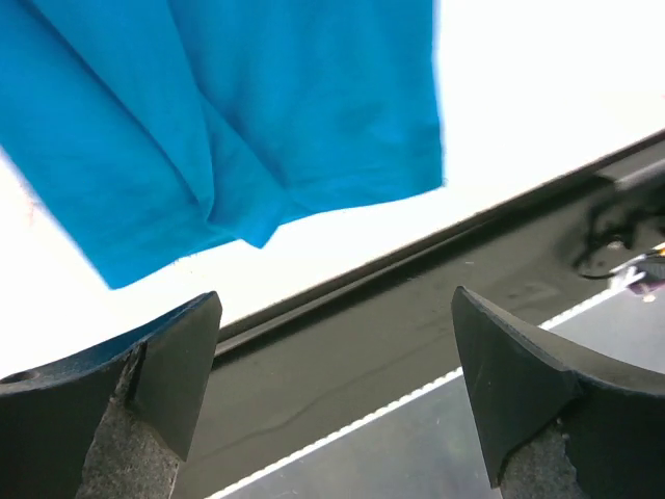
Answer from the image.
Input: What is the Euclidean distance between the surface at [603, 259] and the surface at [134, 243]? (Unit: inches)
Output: roughly 13.4 inches
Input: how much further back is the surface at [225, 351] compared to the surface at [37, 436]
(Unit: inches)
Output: roughly 7.5 inches
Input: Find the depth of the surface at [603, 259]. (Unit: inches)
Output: roughly 12.9 inches
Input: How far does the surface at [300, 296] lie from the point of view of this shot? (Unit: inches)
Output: roughly 9.9 inches
